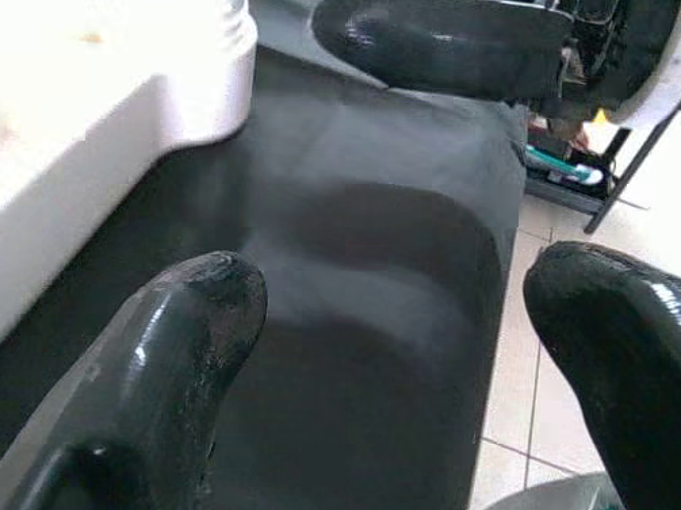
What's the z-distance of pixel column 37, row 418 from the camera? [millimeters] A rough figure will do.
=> 61 millimetres
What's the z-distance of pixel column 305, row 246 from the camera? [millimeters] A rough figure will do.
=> 212 millimetres
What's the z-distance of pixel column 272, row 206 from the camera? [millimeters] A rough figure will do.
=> 227 millimetres
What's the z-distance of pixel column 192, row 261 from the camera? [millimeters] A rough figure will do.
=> 97 millimetres
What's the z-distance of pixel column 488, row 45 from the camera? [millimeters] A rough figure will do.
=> 134 millimetres
